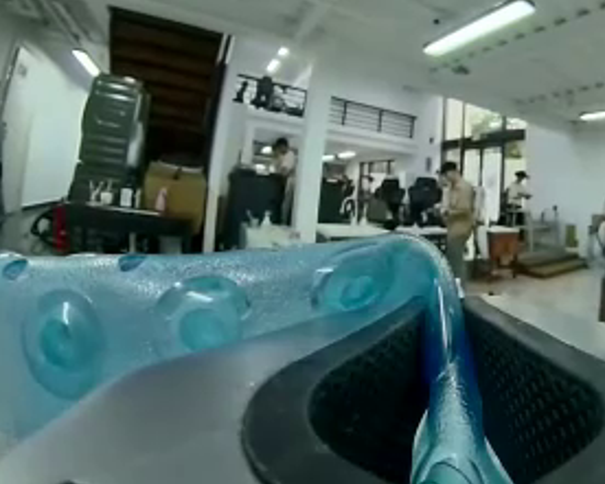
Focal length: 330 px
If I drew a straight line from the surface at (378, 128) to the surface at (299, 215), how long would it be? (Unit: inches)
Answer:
The estimated distance from the surface at (299, 215) to the surface at (378, 128) is 115.8 inches.
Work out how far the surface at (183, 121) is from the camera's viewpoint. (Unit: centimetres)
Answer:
From the viewpoint of this photo, the surface at (183, 121) is 458.2 centimetres away.
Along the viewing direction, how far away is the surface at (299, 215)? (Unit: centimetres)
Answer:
The range from the camera to the surface at (299, 215) is 354.8 centimetres.
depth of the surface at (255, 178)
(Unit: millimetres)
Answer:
The camera is separated from the surface at (255, 178) by 3640 millimetres.
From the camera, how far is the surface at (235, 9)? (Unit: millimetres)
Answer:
The surface at (235, 9) lies at roughly 3017 millimetres from the camera.
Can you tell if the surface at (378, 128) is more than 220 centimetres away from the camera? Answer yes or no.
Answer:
Yes
